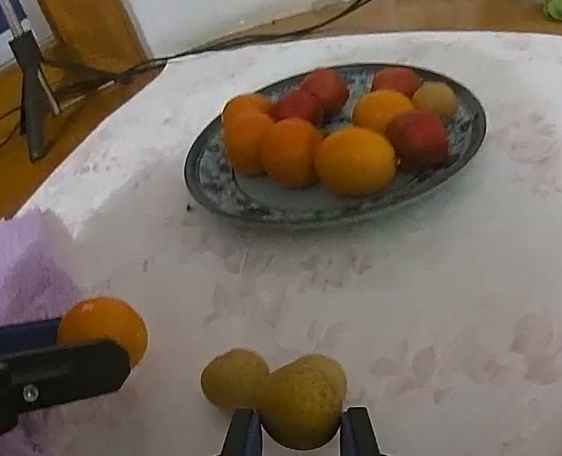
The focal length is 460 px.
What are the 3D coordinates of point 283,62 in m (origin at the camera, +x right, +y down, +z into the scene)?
(0.001, -0.161, 0.431)

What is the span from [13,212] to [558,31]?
1.782ft

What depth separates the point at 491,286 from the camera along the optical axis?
0.576ft

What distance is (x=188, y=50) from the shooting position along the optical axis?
58.2 cm

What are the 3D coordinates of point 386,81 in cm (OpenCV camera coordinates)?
(6.2, -9.0, 26.7)

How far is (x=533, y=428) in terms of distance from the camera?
0.417 ft

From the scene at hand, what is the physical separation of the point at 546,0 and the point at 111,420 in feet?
1.777

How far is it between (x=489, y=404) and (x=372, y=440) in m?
0.068

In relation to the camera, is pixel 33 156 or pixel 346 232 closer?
pixel 346 232

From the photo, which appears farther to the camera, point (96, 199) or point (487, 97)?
point (96, 199)

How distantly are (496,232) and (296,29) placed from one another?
0.409 metres

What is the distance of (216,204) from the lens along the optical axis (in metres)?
0.243

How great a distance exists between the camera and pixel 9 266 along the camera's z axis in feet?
0.819

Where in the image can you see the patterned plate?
(227,190)

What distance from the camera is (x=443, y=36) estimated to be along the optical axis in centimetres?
39.6

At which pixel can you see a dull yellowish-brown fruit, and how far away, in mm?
[300,409], 115 mm

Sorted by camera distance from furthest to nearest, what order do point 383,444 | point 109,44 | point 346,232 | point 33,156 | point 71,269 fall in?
point 109,44
point 33,156
point 71,269
point 346,232
point 383,444

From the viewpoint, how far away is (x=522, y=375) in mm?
143

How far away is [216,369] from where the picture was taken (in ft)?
0.521
